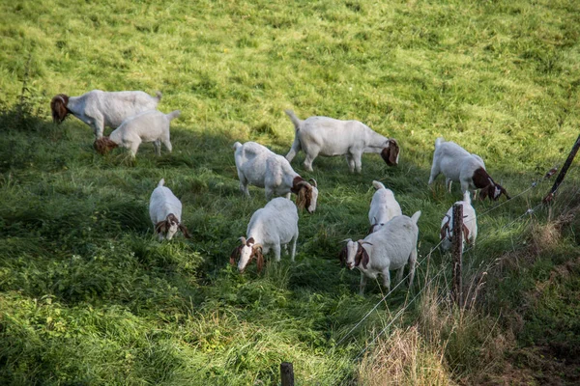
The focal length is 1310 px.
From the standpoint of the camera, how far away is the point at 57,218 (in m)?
16.6

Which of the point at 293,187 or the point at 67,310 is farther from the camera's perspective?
the point at 293,187

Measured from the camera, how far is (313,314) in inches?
539

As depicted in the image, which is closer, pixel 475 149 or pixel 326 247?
pixel 326 247

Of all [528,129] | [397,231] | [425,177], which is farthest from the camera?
[528,129]

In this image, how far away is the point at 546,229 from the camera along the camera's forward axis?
17516mm

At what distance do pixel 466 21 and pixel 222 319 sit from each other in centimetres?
2964

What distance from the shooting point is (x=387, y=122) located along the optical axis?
105 feet

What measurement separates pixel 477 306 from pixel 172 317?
3394 millimetres

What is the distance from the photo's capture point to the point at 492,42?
39875 millimetres

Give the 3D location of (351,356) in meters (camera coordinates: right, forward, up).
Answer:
(0.58, 12.48, -1.56)

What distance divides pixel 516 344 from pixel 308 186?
6.97 m

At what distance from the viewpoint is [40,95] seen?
30.5 meters

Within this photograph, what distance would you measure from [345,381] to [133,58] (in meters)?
24.4

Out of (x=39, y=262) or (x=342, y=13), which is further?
(x=342, y=13)

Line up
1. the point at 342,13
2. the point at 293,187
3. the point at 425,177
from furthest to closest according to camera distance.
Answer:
the point at 342,13
the point at 425,177
the point at 293,187

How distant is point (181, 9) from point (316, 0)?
492cm

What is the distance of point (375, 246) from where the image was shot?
51.0ft

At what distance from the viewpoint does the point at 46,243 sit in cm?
1580

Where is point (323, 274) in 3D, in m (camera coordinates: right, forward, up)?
(0.41, 16.08, -1.00)

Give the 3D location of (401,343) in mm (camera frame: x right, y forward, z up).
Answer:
(1014, 11914, -1366)

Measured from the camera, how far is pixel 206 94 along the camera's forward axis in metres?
32.6

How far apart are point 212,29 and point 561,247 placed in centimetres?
2273
